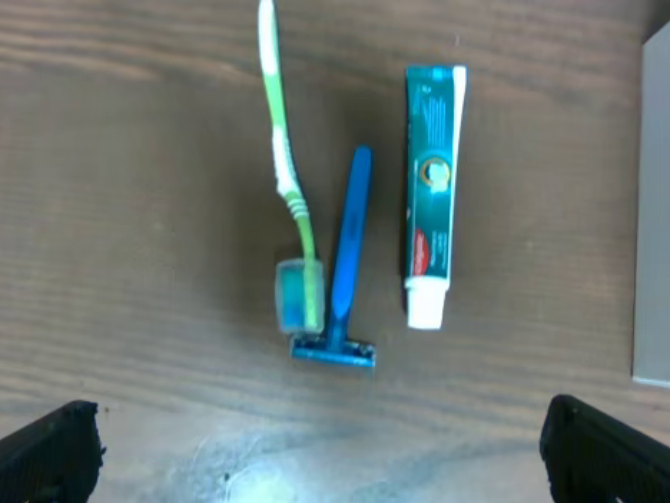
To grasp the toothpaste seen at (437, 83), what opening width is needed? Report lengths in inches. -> 0.9 inches.
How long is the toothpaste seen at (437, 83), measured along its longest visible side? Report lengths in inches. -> 5.7 inches.
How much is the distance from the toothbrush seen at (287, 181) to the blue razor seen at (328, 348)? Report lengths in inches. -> 3.6 inches.
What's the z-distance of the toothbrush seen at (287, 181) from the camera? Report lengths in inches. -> 9.8 inches.
